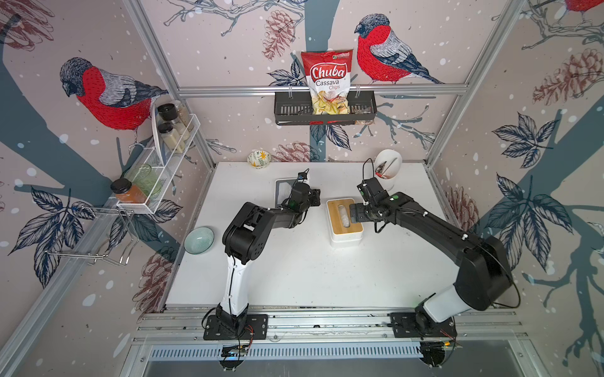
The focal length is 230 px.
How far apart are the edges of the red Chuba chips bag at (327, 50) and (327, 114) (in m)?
0.216
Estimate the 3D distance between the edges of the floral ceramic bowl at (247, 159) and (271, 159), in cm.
12.9
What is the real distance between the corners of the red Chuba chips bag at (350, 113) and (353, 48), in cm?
22.1
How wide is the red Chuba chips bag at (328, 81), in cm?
16.1
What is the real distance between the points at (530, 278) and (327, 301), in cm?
64.5
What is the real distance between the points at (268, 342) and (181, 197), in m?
0.673
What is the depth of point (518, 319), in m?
0.765
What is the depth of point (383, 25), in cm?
80.3
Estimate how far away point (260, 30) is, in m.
0.805
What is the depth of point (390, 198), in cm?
62.7
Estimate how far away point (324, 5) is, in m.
0.759
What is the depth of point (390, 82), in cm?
96.2
